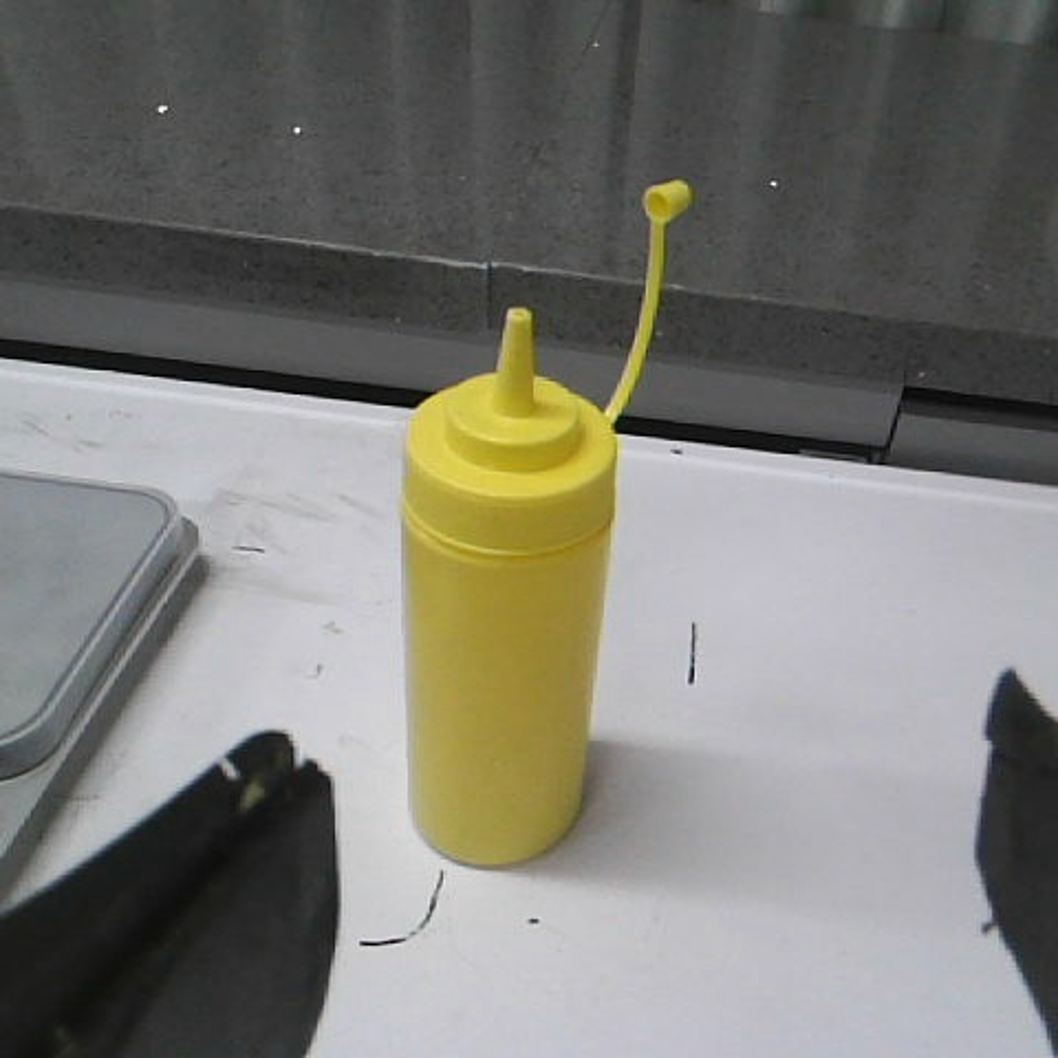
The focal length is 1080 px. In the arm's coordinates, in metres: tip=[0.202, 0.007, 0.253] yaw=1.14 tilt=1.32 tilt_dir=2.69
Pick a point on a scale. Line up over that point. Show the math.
Scale: at (58, 578)
Going straight down, the gripper lands: below the picture
Offset right in the picture ~ -0.213 m
Offset up in the picture ~ 0.253 m
Picture right, in the arm's axes = (cos(yaw), sin(yaw)) = (cos(1.14), sin(1.14)) = (0.418, 0.909)
Picture up, in the arm's axes = (-sin(yaw), cos(yaw)) = (-0.909, 0.418)
Move = offset right * picture right + offset up * picture up = -0.213 * (0.418, 0.909) + 0.253 * (-0.909, 0.418) = (-0.319, -0.088) m
New position = tip + move = (0.202, 0.007) + (-0.319, -0.088) = (-0.117, -0.081) m
Distance to move = sqrt((-0.319)**2 + (-0.088)**2) = 0.331 m
Lined up before the move (within 0.02 m)? 0.331 >= 0.02, so no
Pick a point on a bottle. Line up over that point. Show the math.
Bottle: at (510, 452)
Going straight down, the gripper lands: below the picture
Offset right in the picture ~ -0.030 m
Offset up in the picture ~ 0.166 m
Picture right, in the arm's axes = (cos(yaw), sin(yaw)) = (cos(1.14), sin(1.14)) = (0.418, 0.909)
Picture up, in the arm's axes = (-sin(yaw), cos(yaw)) = (-0.909, 0.418)
Move = offset right * picture right + offset up * picture up = -0.030 * (0.418, 0.909) + 0.166 * (-0.909, 0.418) = (-0.163, 0.042) m
New position = tip + move = (0.202, 0.007) + (-0.163, 0.042) = (0.039, 0.049) m
Distance to move = sqrt((-0.163)**2 + 0.042**2) = 0.168 m
Lined up before the move (within 0.02 m)? 0.168 >= 0.02, so no
